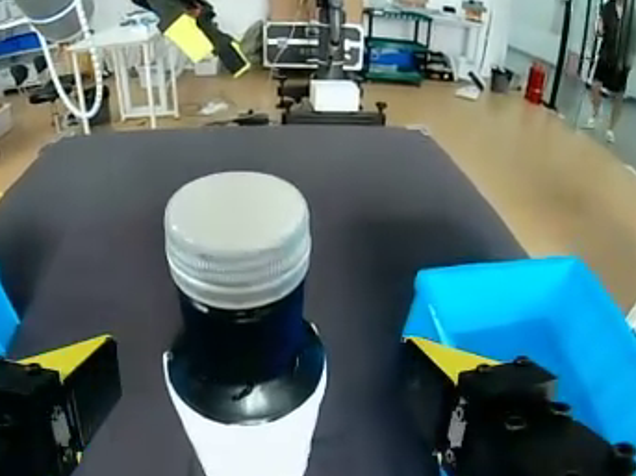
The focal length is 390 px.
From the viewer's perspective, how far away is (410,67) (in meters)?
3.76

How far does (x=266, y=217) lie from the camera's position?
100mm

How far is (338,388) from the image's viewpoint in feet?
0.92

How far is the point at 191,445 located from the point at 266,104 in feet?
9.75

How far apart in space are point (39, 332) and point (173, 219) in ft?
0.94

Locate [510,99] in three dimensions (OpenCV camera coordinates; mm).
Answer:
(2116, -1441, 3681)

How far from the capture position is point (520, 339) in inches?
12.20

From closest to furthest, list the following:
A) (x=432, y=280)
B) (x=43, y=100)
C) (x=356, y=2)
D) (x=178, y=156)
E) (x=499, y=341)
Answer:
(x=432, y=280), (x=499, y=341), (x=178, y=156), (x=43, y=100), (x=356, y=2)

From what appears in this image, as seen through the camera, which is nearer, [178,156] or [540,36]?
[178,156]

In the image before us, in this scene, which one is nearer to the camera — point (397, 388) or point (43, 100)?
point (397, 388)

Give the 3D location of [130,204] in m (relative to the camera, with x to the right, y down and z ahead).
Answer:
(-0.228, -0.039, 0.441)

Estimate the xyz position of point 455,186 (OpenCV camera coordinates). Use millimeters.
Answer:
(194, -70, 528)

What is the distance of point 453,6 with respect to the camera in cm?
387.2

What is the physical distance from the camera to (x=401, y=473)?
225 millimetres

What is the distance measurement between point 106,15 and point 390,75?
3030 mm

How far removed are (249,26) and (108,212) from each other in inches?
158.55

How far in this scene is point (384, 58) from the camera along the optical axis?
3.63 meters

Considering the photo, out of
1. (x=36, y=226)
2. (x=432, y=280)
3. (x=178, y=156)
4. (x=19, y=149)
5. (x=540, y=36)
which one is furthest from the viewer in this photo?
(x=540, y=36)

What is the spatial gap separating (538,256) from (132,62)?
3.32 metres

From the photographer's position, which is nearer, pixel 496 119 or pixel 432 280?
pixel 432 280

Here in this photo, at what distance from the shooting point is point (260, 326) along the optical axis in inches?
4.20

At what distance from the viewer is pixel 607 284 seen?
154.5 cm

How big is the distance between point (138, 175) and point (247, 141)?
18.0 cm
